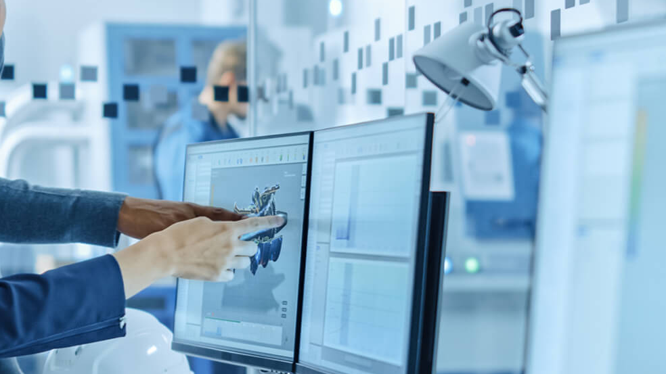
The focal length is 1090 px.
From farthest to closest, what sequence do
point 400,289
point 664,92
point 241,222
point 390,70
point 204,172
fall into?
1. point 390,70
2. point 204,172
3. point 241,222
4. point 400,289
5. point 664,92

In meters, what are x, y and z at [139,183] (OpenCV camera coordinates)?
(-0.56, -0.01, 3.09)

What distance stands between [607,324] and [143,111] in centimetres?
239

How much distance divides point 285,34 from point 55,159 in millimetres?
735

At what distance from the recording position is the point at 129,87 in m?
3.08

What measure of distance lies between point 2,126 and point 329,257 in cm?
181

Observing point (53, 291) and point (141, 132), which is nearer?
point (53, 291)

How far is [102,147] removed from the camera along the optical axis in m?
3.06

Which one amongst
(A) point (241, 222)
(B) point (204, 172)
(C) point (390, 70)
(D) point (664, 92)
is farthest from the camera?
(C) point (390, 70)

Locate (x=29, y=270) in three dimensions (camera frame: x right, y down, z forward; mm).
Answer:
(-875, 242, 3093)

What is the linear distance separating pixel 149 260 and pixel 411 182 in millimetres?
349

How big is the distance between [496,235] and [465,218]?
0.34ft

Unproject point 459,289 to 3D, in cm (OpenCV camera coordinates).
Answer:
(25, 20, 216)

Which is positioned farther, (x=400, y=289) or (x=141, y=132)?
(x=141, y=132)

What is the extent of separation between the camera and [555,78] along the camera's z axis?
92 cm

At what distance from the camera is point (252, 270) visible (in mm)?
1582

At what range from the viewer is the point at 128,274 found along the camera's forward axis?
132 cm

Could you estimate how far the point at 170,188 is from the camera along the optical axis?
10.2 feet

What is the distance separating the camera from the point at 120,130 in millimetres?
3070

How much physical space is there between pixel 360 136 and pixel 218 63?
6.10 ft

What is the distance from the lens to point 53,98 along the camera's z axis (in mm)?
3013

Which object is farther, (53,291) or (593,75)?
(53,291)

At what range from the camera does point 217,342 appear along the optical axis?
5.44 feet
